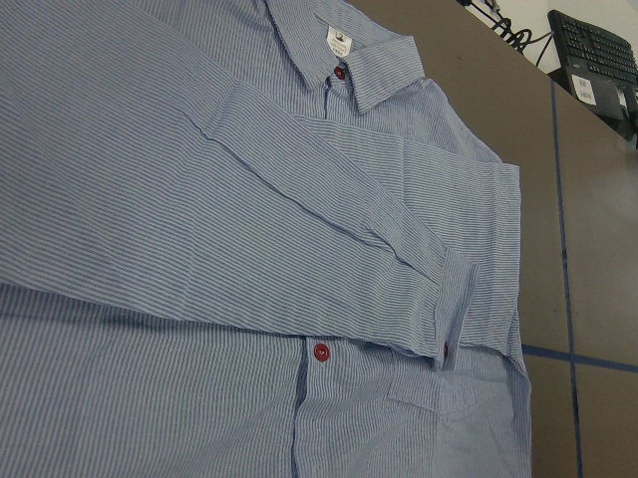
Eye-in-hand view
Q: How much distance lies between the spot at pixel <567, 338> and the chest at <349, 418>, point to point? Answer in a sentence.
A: The segment joining the spot at pixel <567, 338> and the chest at <349, 418> has a length of 14.1 in.
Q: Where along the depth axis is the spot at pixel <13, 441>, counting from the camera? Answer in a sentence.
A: The camera sees the spot at pixel <13, 441> at a depth of 8.6 in.
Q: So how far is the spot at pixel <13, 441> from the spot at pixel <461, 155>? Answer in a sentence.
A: The real-world distance between the spot at pixel <13, 441> and the spot at pixel <461, 155> is approximately 17.5 in.
